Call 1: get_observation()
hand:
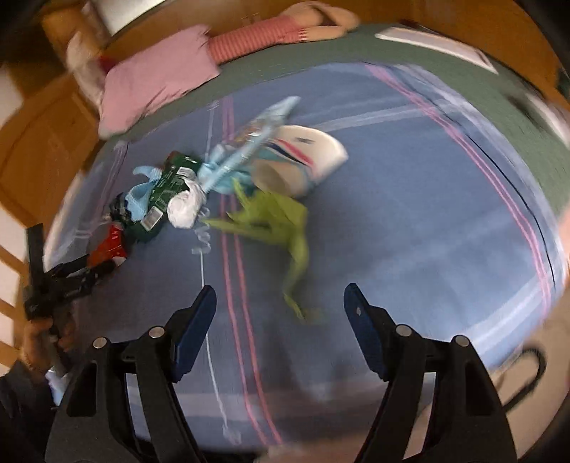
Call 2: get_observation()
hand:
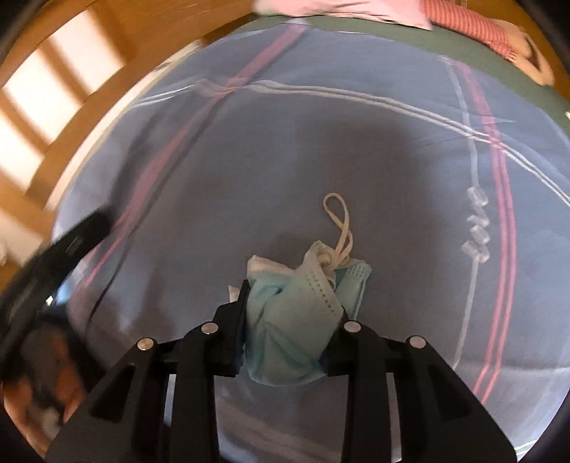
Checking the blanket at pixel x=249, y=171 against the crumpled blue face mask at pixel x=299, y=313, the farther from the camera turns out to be the blanket.
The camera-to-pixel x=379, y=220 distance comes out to 13.8 cm.
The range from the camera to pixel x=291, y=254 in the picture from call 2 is 14.1 cm.
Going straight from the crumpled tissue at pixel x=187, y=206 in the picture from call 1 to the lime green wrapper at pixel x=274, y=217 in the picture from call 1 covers 12.5 cm.
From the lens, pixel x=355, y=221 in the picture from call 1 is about 20.1 cm away.
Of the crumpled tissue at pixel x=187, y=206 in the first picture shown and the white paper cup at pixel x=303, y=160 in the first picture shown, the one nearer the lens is the white paper cup.
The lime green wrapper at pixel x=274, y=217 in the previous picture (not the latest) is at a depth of 18.0 cm.
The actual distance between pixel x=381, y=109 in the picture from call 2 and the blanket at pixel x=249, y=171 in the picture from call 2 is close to 14.8 cm.
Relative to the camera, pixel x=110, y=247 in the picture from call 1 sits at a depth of 25.0 cm.
